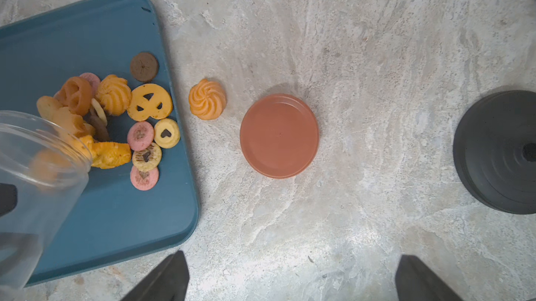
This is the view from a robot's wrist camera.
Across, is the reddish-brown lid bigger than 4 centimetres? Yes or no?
Yes
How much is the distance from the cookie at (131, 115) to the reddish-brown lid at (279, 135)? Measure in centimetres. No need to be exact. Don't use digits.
Sixteen centimetres
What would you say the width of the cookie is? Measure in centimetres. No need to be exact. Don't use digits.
Four centimetres
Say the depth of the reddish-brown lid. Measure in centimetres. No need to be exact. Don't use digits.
Twenty-six centimetres
